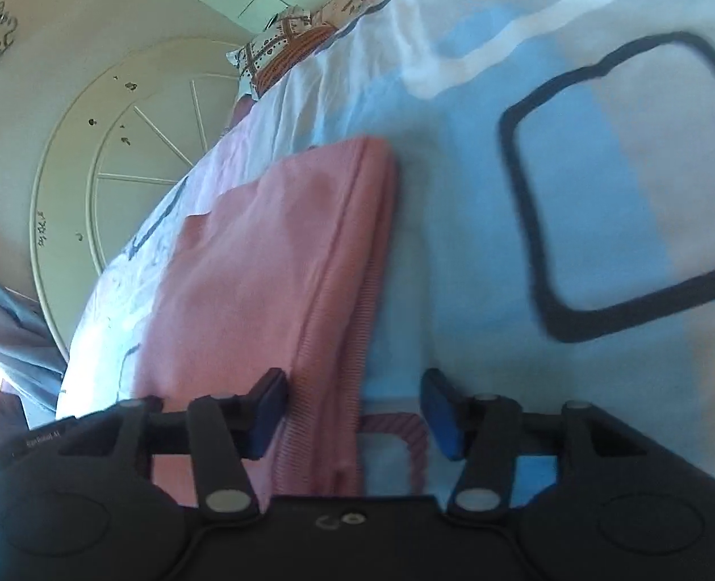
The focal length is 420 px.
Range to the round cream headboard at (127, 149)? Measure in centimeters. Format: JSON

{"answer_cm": 139.4}

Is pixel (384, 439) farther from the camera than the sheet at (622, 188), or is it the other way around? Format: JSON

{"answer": "pixel (384, 439)"}

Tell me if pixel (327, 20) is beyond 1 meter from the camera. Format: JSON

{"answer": true}

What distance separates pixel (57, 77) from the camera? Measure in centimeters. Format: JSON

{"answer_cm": 125.9}

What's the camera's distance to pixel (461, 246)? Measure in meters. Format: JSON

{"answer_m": 0.168}

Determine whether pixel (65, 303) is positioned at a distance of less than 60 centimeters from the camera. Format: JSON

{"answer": false}

